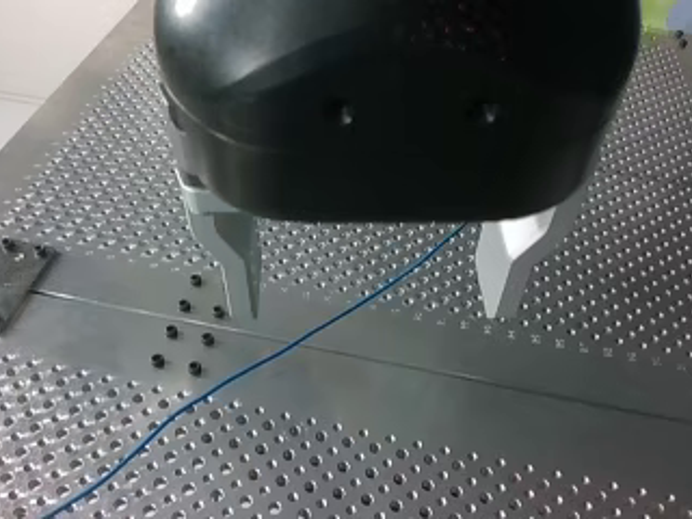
please estimate depth for the perforated tabletop at (x=524, y=431) -> 49.8 centimeters
What's the depth of point (x=288, y=453) in this frame? -> 46.8 centimeters
Estimate the distance that separates point (x=606, y=150) and the perforated tabletop at (x=524, y=431). -> 41.4 centimeters
Can you see whether point (x=132, y=318) or point (x=606, y=150) is farther from the camera? -> Point (x=606, y=150)
Estimate depth: point (x=120, y=370). -> 50.0 centimeters
How far is point (x=578, y=403) from me, looking through this camera? -> 52.0 centimeters
For this image, determine the depth of point (x=550, y=487). -> 46.6 centimeters
